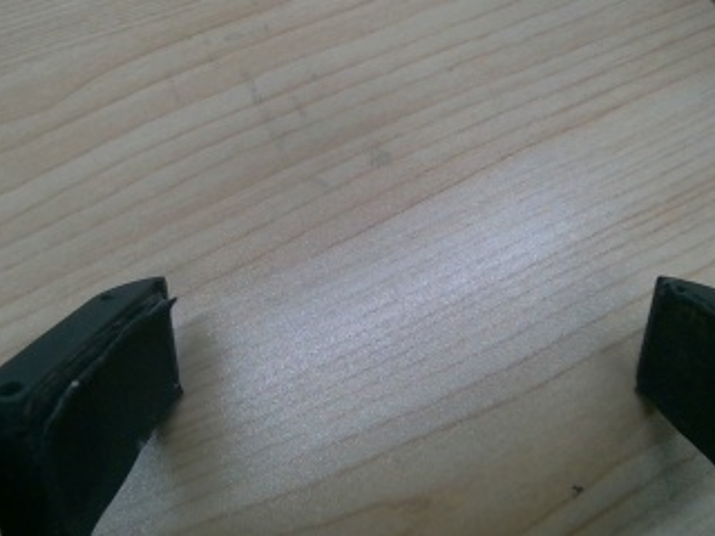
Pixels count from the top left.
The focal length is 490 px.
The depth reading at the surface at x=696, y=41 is 14 centimeters.
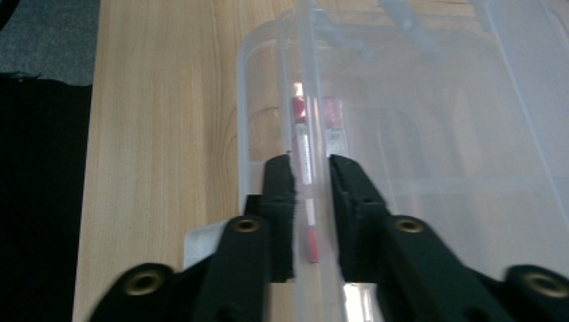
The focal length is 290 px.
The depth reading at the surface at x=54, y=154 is 35 centimeters.
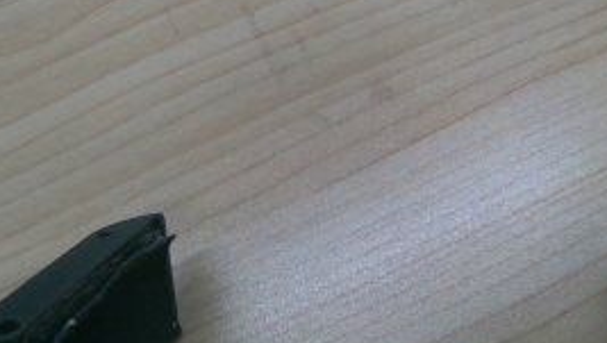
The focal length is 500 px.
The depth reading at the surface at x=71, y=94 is 13 centimeters.
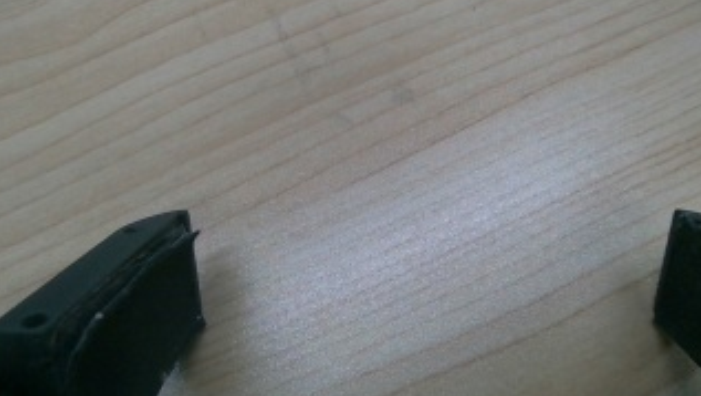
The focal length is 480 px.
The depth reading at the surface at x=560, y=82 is 12 centimeters.
